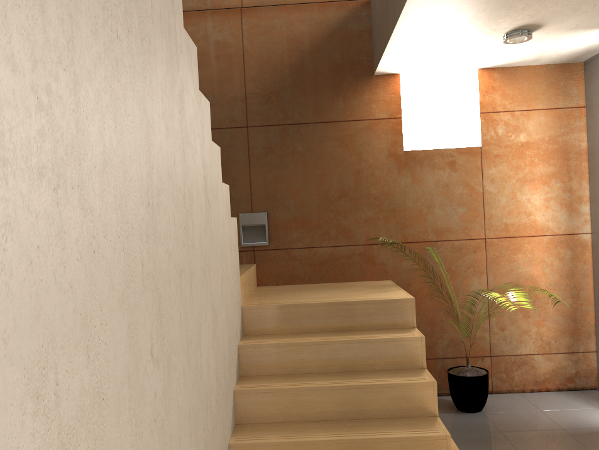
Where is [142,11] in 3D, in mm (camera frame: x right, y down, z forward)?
(-445, -603, 1575)

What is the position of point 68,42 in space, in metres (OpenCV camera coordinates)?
(-0.44, -0.35, 1.06)

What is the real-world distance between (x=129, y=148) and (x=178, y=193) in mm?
516

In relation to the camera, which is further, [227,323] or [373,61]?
[373,61]

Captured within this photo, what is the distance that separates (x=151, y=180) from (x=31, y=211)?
0.70 metres

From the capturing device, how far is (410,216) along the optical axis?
4.36 meters

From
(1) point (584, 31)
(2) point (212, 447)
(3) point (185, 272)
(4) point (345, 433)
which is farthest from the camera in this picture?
(1) point (584, 31)

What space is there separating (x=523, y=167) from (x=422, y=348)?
1969 mm

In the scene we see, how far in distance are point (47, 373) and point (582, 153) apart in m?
4.37

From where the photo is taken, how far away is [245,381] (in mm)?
3042

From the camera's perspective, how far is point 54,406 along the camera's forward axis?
0.92m

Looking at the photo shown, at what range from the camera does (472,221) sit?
171 inches

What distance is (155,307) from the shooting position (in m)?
1.55

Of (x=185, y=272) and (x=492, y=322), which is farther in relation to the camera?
(x=492, y=322)

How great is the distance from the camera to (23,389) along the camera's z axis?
2.71 feet

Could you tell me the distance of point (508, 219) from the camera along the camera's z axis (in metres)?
4.34

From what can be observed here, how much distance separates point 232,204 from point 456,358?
212cm

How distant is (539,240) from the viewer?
4.34 metres

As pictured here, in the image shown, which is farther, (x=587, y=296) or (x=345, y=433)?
(x=587, y=296)

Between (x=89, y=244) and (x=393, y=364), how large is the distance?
2345mm

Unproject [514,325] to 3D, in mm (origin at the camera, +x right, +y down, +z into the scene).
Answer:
(1668, 776, 4350)

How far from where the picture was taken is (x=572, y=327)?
434 centimetres

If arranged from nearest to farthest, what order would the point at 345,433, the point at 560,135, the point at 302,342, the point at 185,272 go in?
the point at 185,272 < the point at 345,433 < the point at 302,342 < the point at 560,135
